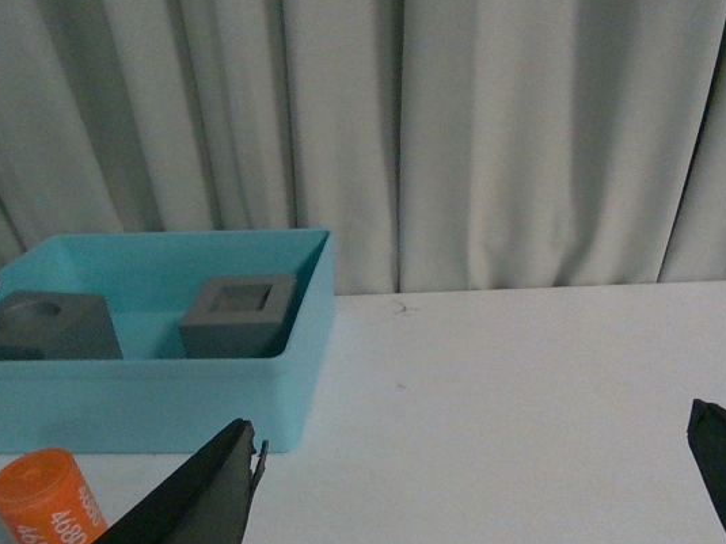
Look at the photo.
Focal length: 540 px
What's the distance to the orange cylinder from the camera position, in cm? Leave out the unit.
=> 32.0
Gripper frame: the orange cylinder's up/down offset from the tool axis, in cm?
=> down by 20.0
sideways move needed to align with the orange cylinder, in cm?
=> left by 22.4
